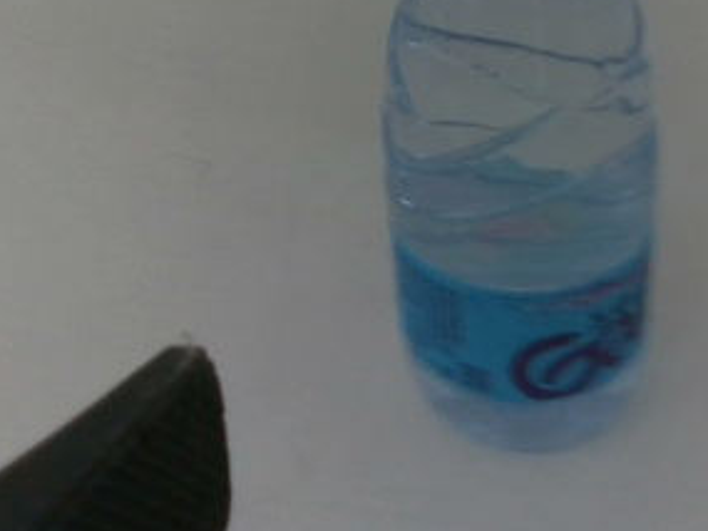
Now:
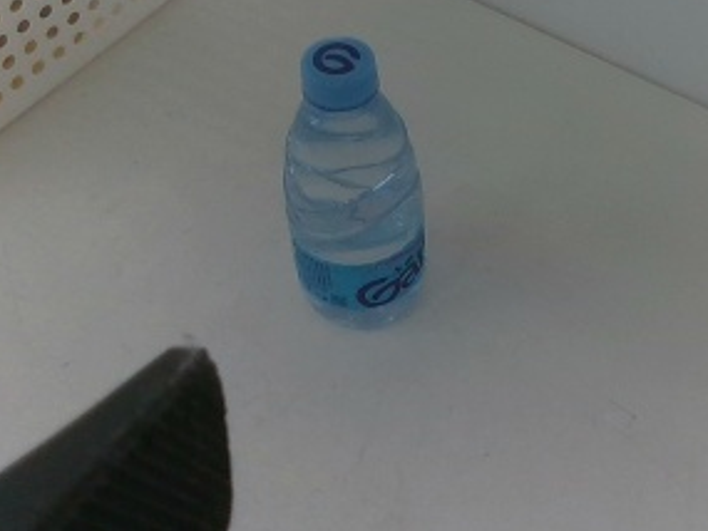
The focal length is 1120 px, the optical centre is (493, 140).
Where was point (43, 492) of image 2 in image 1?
on the gripper
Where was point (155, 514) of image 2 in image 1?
on the gripper
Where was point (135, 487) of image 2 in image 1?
on the gripper
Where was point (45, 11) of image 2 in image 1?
out of view
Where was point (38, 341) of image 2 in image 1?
out of view
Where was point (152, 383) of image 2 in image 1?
on the gripper
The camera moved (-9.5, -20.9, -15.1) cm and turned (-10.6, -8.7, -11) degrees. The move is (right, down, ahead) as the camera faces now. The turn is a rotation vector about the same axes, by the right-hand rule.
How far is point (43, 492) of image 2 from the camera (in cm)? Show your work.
In image 1: it moves with the camera, so can't triangulate
Depth ~ 8.6 cm
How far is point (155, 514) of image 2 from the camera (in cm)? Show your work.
In image 1: it moves with the camera, so can't triangulate
Depth ~ 9.8 cm
